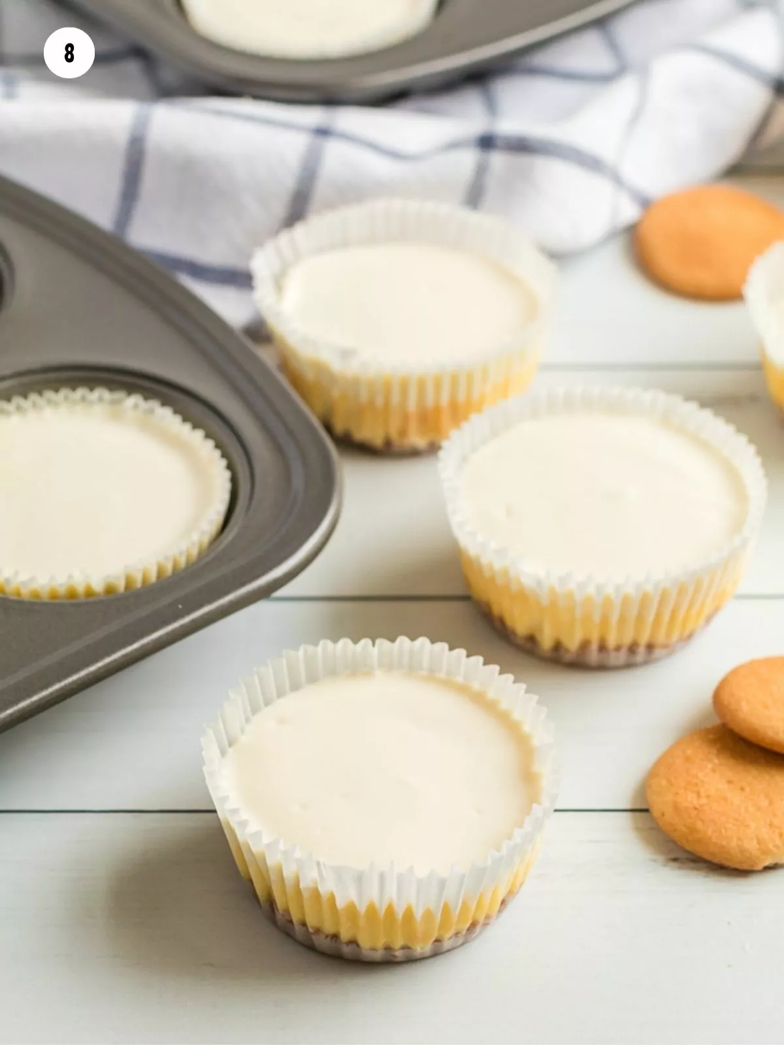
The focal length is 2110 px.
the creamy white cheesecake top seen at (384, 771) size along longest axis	6 cm
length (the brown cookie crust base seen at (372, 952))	5 cm
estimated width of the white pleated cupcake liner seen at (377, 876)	7 cm
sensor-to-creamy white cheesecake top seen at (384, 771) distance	42 cm
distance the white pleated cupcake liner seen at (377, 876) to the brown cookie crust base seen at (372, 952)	3 cm
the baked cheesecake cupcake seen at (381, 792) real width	7 cm
